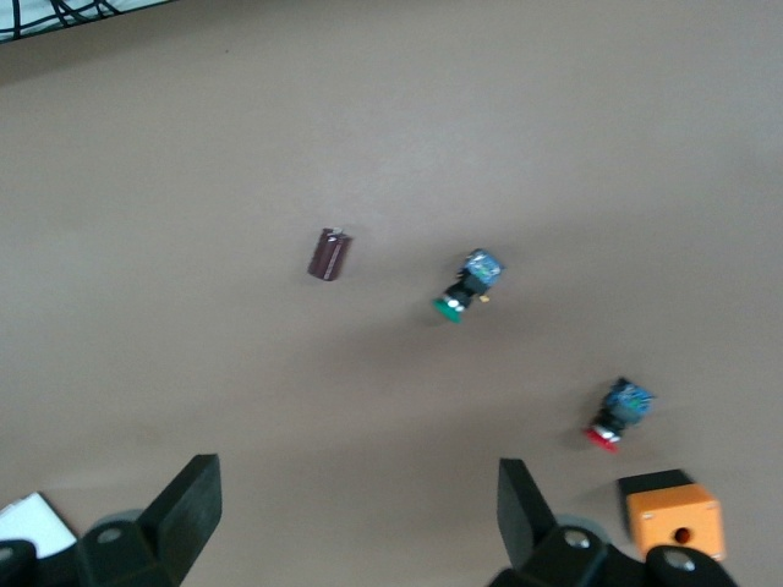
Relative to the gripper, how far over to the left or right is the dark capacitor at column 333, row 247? 50 mm left, approximately.
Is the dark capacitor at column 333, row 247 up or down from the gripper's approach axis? You'd move up.
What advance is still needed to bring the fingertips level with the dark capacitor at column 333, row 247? 343 mm more.
